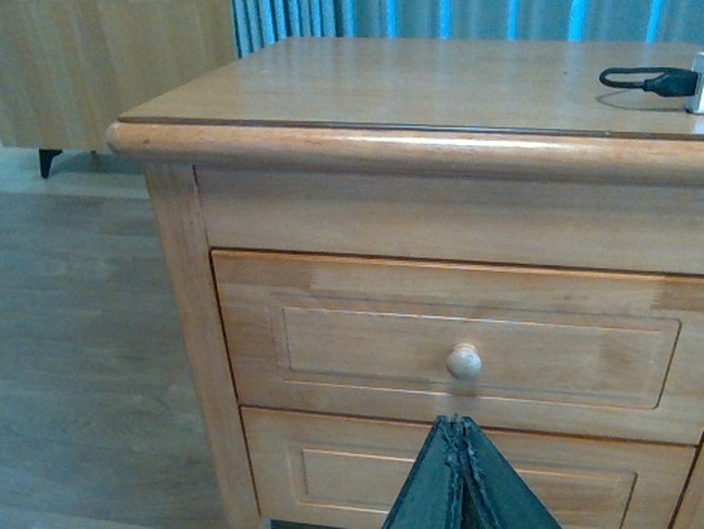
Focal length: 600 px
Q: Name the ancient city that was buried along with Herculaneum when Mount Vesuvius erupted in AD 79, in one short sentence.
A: The city was Pompeii.
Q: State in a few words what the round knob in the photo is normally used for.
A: Pulling open a drawer
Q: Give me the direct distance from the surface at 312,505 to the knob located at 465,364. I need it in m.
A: I get 0.236 m.
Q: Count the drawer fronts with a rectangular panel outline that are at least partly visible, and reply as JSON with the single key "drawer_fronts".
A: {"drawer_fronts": 2}
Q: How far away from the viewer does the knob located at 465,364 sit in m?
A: Around 0.412 m.
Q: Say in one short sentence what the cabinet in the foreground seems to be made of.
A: The cabinet seems to be made of light-coloured wood.
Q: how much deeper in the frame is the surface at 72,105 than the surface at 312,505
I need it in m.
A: About 1.003 m.
